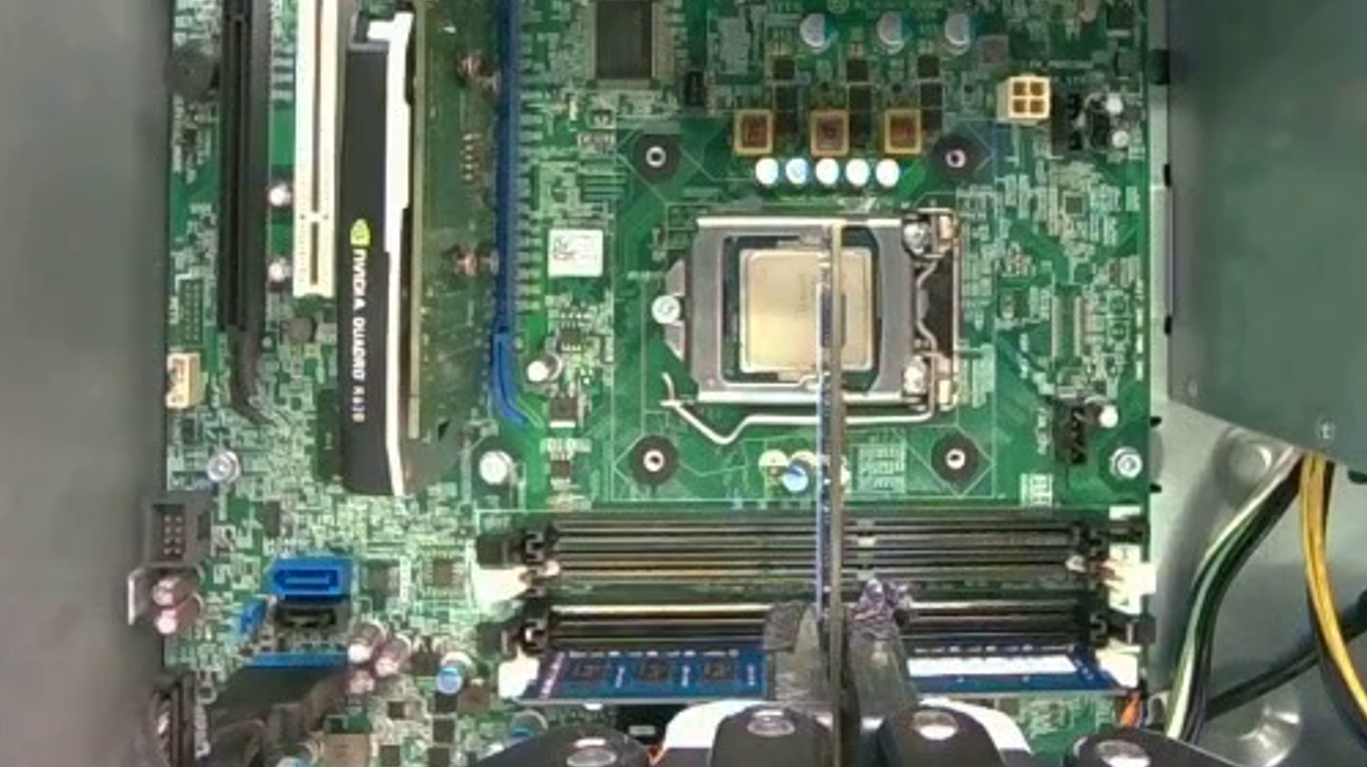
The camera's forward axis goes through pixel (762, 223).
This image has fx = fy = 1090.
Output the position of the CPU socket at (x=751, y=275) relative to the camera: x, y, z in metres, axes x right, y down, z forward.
(-0.003, 0.013, 0.265)
